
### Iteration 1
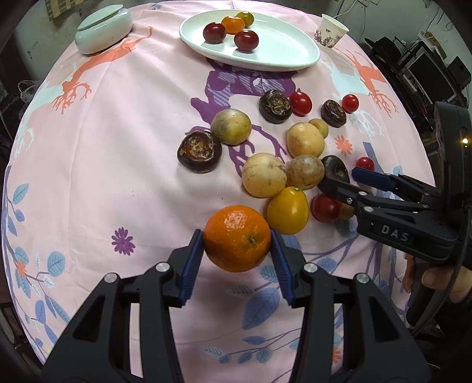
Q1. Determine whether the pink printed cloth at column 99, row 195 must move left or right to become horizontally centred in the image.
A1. right

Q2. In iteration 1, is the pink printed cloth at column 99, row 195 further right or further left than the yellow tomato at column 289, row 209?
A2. left


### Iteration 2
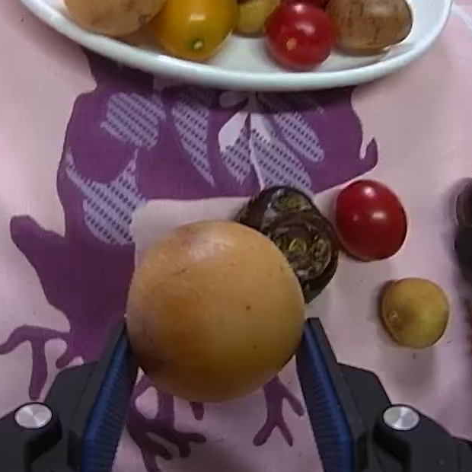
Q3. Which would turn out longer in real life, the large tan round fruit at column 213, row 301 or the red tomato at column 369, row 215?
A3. the large tan round fruit

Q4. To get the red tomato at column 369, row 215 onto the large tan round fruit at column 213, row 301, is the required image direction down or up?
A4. down

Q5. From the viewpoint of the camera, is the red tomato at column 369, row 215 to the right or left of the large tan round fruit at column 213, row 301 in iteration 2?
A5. right

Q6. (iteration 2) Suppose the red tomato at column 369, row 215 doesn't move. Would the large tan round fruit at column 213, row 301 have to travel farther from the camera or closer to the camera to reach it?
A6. farther

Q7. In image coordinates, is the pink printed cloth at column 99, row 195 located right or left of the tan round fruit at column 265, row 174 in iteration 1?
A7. left

